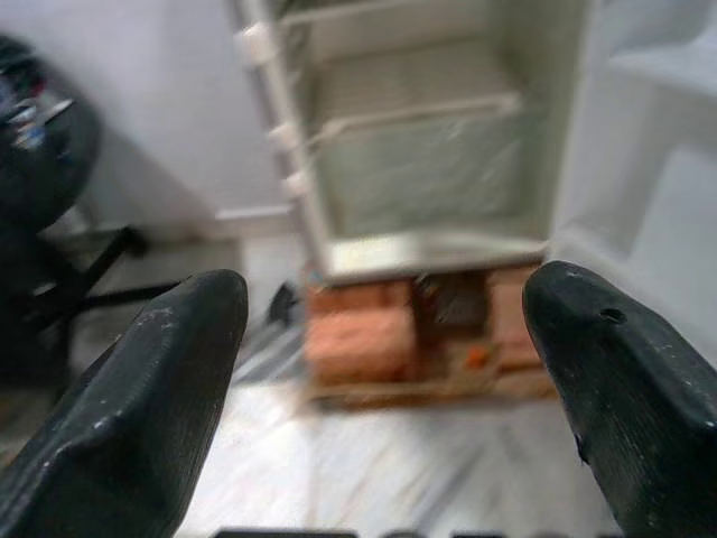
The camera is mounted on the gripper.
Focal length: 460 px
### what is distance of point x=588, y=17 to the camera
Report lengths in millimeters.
approx. 409 millimeters

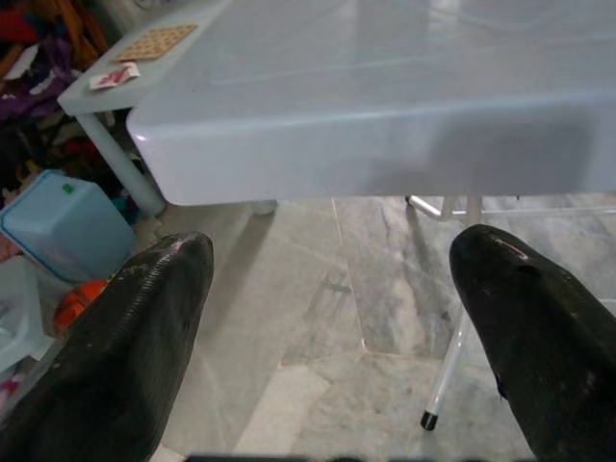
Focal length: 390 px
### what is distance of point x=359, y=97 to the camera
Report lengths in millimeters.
approx. 151 millimeters

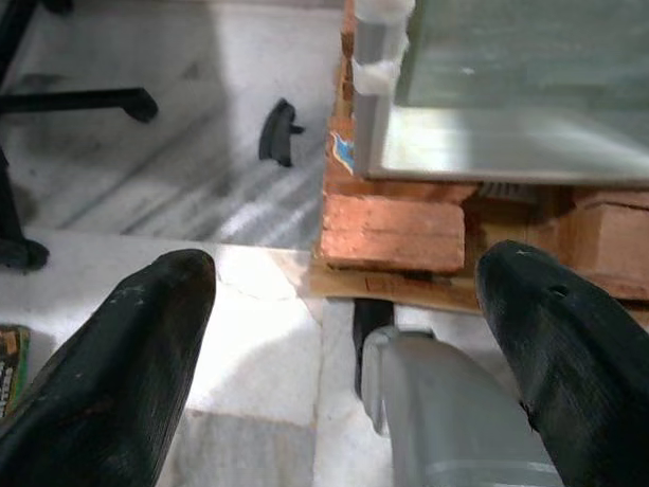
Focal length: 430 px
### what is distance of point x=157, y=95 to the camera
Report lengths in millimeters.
approx. 815 millimeters

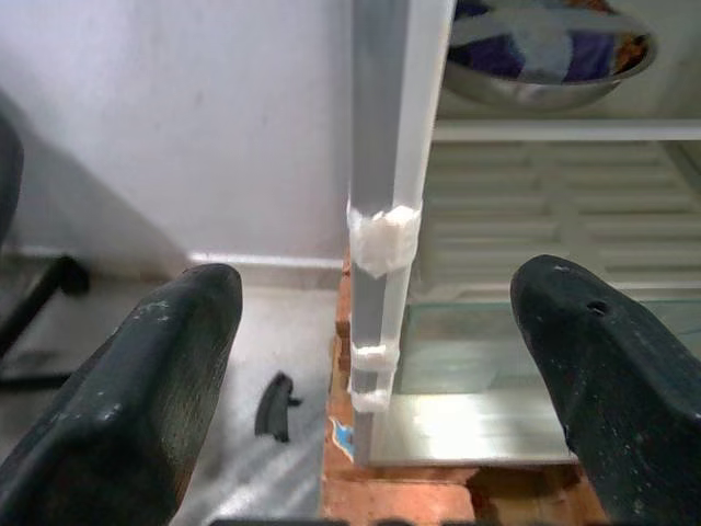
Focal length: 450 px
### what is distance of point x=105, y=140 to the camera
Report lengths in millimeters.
approx. 699 millimeters

